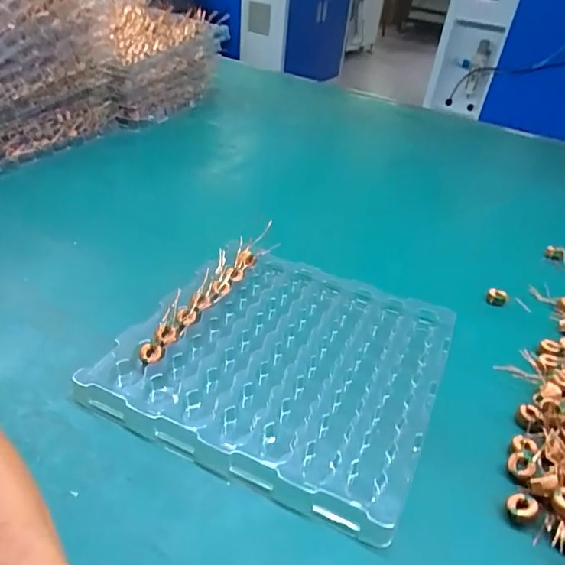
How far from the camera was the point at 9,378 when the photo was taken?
408mm

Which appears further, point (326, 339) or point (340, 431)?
point (326, 339)

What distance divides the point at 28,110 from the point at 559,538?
85.3 cm

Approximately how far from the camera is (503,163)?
1.16 meters

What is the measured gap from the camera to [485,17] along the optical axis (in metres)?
2.24

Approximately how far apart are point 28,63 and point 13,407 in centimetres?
58.6

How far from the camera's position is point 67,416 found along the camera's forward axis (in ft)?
1.26

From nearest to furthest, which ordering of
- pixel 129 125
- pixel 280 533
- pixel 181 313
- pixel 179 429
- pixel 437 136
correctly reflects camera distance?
pixel 280 533
pixel 179 429
pixel 181 313
pixel 129 125
pixel 437 136

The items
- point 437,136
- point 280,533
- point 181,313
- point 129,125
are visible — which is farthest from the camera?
point 437,136

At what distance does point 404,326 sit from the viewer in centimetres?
50.0

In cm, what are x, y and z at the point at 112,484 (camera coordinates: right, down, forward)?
(-12.9, 15.3, 33.6)

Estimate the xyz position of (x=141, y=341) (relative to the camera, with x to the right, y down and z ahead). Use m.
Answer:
(-0.134, 0.057, 0.440)

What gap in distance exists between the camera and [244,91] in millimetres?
1142

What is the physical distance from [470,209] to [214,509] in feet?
3.72

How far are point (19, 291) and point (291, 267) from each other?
307 millimetres

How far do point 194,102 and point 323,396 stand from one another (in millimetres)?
871

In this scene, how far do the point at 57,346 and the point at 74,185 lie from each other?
0.44 meters

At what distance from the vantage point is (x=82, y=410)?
1.271 ft

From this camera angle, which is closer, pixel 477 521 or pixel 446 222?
pixel 477 521

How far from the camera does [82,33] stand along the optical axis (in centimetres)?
81.1

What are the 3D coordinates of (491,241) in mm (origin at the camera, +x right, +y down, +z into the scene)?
(557, -103, 1284)

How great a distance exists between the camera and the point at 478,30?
2.33m

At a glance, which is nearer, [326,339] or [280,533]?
[280,533]
